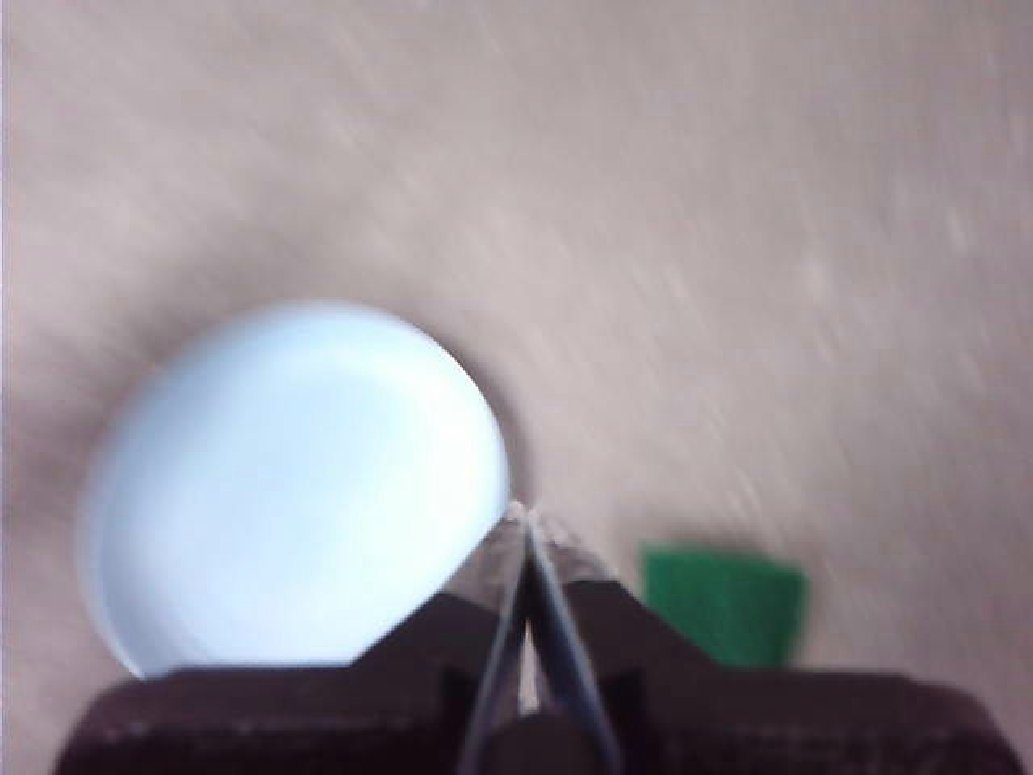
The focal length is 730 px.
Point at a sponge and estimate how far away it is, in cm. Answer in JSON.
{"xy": [736, 604], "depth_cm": 28.7}
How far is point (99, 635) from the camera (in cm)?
33.9
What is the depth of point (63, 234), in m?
0.446
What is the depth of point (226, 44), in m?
0.506
